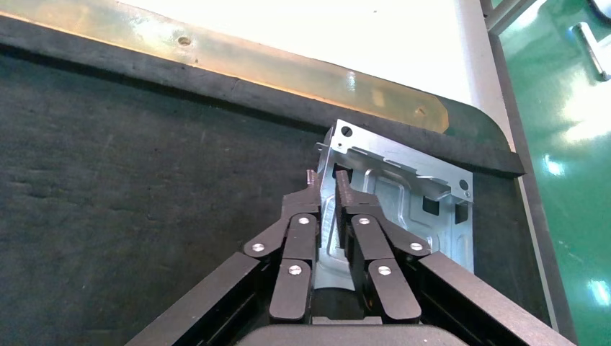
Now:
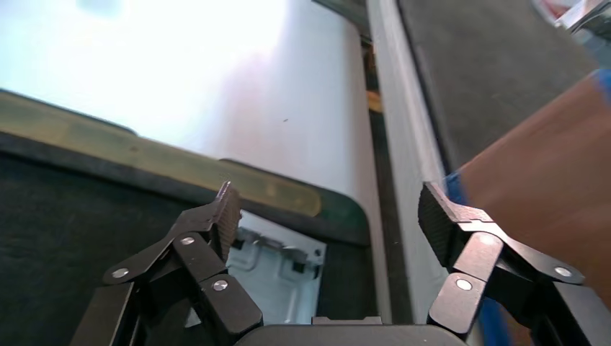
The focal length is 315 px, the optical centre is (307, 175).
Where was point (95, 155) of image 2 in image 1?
[130, 49]
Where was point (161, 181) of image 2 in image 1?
[227, 84]
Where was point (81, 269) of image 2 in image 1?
[131, 213]
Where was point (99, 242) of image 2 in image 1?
[152, 174]
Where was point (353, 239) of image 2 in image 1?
[496, 166]
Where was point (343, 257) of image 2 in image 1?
[487, 191]
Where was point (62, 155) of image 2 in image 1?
[84, 48]
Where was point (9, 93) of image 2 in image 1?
out of view
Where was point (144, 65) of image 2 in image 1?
out of view
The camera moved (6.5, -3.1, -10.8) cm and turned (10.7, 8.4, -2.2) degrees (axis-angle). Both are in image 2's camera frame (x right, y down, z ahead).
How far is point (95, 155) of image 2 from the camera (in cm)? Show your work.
In image 1: (130, 49)
Lens distortion: small
Without the rotation = (130, 49) rotated by (-10.7, -8.4, 2.2) degrees = (81, 97)
Disparity in y = 97 - 155 = -58 px
Pixels from centre = 97 - 175 = -78 px
Depth = (focal length * move down - pixels from centre * move ahead) / disparity = (315 * (-3.1) - (-78) * (-10.8)) / (-58) = (-976.5 - 842.4) / (-58) = -1818.9 / (-58) = 31.4 cm
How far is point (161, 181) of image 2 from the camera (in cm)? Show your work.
In image 1: (227, 84)
Lens distortion: small
Without the rotation = (227, 84) rotated by (-10.7, -8.4, 2.2) degrees = (182, 139)
Disparity in y = 139 - 181 = -42 px
Pixels from centre = 139 - 175 = -36 px
Depth = (focal length * move down - pixels from centre * move ahead) / disparity = (315 * (-3.1) - (-36) * (-10.8)) / (-42) = (-976.5 - 388.8) / (-42) = -1365.3 / (-42) = 32.5 cm
